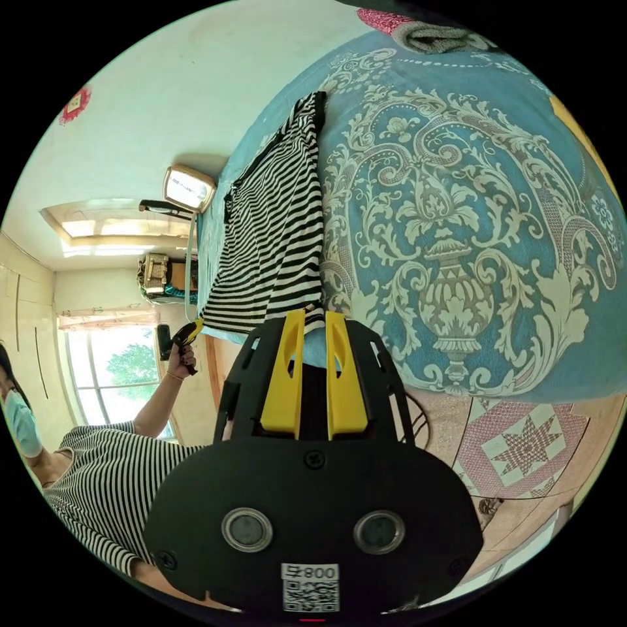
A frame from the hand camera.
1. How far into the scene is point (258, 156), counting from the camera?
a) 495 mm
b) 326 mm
b
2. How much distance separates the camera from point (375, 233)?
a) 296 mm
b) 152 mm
b
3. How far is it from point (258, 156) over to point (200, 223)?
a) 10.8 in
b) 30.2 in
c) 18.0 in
b
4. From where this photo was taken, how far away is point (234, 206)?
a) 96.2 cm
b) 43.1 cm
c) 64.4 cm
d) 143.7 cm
b
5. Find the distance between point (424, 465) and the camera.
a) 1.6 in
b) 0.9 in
a
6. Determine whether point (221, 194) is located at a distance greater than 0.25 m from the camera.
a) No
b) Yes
b
